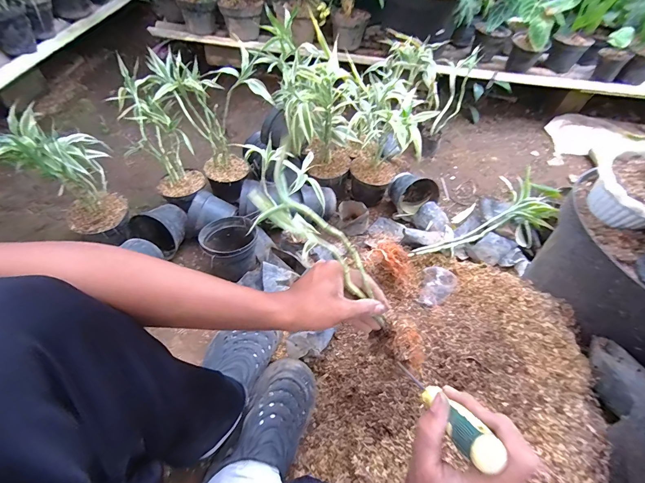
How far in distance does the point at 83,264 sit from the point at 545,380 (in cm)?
62.2

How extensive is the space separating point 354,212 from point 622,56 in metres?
1.24

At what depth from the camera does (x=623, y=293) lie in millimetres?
472

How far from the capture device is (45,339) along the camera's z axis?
181 mm

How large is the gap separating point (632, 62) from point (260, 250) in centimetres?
156.1

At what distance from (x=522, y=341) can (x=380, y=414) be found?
279 millimetres

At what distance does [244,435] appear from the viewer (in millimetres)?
489

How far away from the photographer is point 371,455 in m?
0.48

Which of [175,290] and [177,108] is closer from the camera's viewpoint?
[175,290]

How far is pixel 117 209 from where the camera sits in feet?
2.57

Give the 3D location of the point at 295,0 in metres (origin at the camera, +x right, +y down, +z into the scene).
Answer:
(-0.099, -0.897, 1.195)

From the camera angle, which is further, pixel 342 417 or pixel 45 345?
pixel 342 417

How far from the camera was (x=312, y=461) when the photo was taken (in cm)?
55.0

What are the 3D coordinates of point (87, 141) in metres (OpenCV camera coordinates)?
(-0.494, -0.210, 0.674)

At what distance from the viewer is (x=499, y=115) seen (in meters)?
1.43

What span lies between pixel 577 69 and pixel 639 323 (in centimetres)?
131.6

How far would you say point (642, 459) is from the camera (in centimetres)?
36.7

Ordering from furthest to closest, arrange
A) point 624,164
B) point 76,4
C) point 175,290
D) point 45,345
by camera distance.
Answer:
point 76,4 > point 624,164 > point 175,290 > point 45,345

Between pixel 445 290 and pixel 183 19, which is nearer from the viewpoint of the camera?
pixel 445 290

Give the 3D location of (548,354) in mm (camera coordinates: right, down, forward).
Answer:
(372, 185, 527)

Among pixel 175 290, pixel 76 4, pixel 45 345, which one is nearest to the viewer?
pixel 45 345

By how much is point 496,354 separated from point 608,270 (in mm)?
206

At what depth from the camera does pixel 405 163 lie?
3.796 feet
